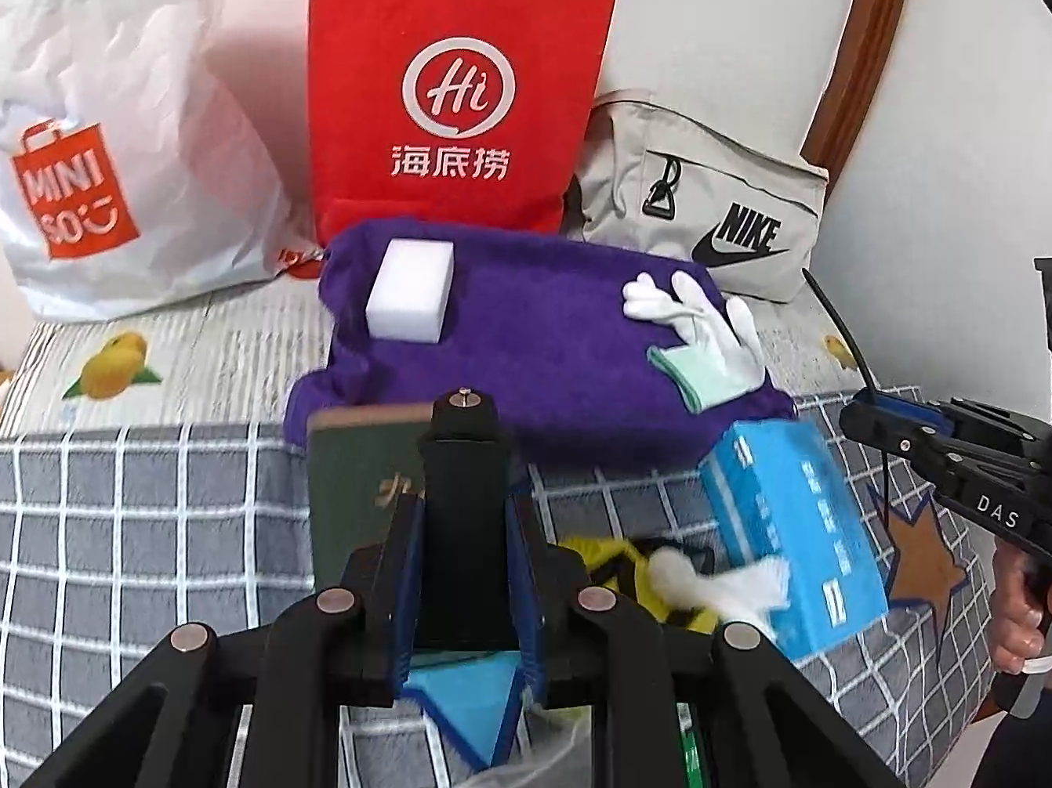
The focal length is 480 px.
If one arm comes in from the left edge of the photo and another from the right, which arm is farther from the white plastic bag at pixel 132,189, right or left?
Answer:
right
Pulling the white plastic bag at pixel 132,189 to centre it in the picture: is the trailing edge its right or left side?
Answer:
left
